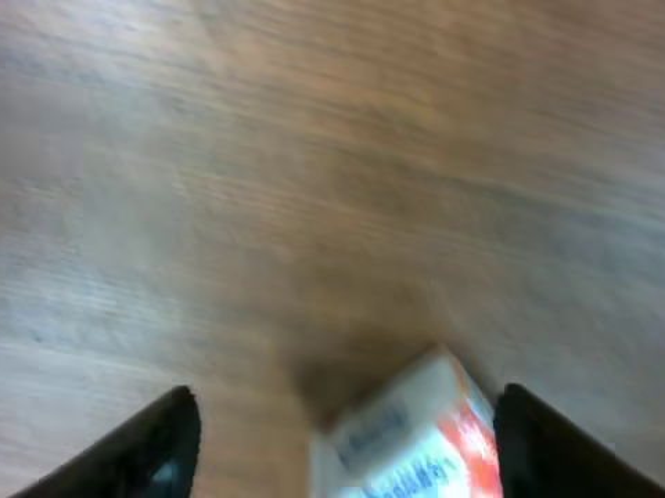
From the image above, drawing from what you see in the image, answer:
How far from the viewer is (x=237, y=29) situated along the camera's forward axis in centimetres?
10.9

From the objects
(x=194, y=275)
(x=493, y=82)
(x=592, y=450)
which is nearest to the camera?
(x=592, y=450)

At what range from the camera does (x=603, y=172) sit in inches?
4.57

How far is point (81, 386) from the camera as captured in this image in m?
0.144

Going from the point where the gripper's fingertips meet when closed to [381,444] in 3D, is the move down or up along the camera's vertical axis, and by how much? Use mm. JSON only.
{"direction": "down", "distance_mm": 18}

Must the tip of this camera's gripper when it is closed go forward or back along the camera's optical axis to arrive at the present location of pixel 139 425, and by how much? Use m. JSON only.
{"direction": "back", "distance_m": 0.020}

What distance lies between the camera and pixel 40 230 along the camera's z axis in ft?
0.417

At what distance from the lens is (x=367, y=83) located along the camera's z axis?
11.1 centimetres

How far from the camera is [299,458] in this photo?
15.1 centimetres

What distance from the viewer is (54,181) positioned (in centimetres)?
12.2

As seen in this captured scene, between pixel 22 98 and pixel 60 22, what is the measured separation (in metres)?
0.022

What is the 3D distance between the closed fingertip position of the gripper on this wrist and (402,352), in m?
0.045

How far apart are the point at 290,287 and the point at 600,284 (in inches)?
3.53

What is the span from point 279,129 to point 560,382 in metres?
0.114

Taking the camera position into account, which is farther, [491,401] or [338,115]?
[491,401]

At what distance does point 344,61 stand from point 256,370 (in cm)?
9.2

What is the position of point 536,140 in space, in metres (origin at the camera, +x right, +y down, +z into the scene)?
(0.053, -0.028, 0.114)

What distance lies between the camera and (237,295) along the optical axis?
0.132 meters

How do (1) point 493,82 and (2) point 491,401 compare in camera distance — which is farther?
(2) point 491,401

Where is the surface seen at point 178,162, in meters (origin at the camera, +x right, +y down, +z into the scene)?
(-0.040, -0.023, 0.120)

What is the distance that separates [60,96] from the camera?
11.5 centimetres

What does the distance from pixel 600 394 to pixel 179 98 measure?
0.152 meters

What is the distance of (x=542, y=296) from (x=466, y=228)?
0.032 metres

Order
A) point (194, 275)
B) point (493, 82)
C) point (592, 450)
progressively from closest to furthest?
point (592, 450)
point (493, 82)
point (194, 275)

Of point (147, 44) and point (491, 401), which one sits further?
point (491, 401)

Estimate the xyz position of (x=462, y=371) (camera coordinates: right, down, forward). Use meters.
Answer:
(0.039, 0.036, 0.132)

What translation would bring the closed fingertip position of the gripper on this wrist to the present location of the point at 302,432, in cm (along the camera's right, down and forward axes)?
(-1.2, 2.6, 5.2)
